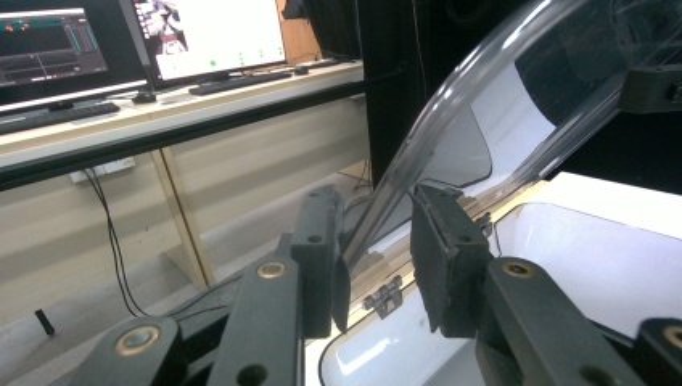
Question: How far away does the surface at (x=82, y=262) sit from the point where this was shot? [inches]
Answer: roughly 43.0 in

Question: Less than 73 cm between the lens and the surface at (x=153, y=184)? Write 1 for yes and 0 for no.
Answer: 0

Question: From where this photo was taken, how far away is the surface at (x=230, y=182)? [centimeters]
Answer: roughly 139.2 cm

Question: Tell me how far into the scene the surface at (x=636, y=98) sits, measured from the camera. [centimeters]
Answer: roughly 17.9 cm

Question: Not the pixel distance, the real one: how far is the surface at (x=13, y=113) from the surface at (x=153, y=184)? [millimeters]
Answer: roughly 521 mm

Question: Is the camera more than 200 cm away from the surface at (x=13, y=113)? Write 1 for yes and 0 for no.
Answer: 0

